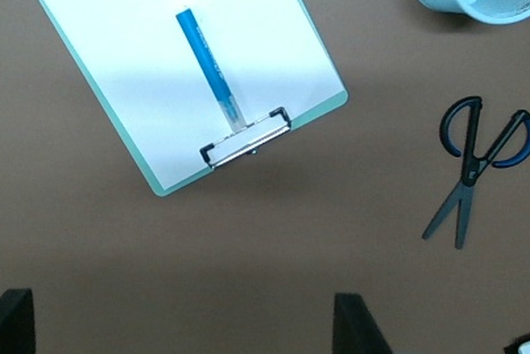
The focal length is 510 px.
To grab the scissors, do I steer left or right?
=> Right
By how much, and which way, is the blue marker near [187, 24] off to the side of the gripper?
=> Left: 1.8 cm
Find the gripper-frame vertical offset from the pointing axis to the blue marker.
=> Up: 11.2 cm
I need the approach-axis distance from the fingertips to the blue marker.
=> 33.3 cm
what's the forward distance to the scissors from the fingertips along the approach axis
=> 35.8 cm
